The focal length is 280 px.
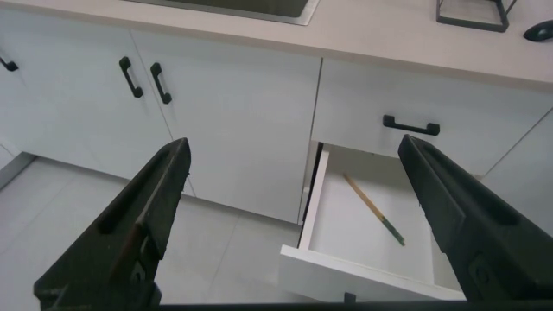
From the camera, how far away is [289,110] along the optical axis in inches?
24.33

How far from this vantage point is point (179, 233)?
3.651ft

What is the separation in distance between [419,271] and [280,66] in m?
0.559

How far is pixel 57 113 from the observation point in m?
0.892

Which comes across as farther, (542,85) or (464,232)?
(542,85)

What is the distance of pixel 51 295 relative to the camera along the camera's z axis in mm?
63

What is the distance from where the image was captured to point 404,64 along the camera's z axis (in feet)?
1.490

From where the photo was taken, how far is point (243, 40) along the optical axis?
50.0 centimetres

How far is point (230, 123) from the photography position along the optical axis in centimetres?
70.1

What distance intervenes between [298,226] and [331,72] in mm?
751

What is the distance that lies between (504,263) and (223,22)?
0.555 metres

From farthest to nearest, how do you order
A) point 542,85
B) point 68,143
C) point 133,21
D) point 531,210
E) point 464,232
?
point 68,143
point 531,210
point 133,21
point 542,85
point 464,232

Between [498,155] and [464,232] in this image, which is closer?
[464,232]

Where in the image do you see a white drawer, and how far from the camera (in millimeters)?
(346,225), 724 millimeters

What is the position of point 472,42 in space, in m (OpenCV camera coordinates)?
(0.363, -0.210, 0.506)

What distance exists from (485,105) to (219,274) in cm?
93.6

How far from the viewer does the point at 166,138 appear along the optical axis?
82.5 centimetres

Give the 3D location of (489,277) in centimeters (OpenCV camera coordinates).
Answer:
(5.9, 3.3, 7.5)
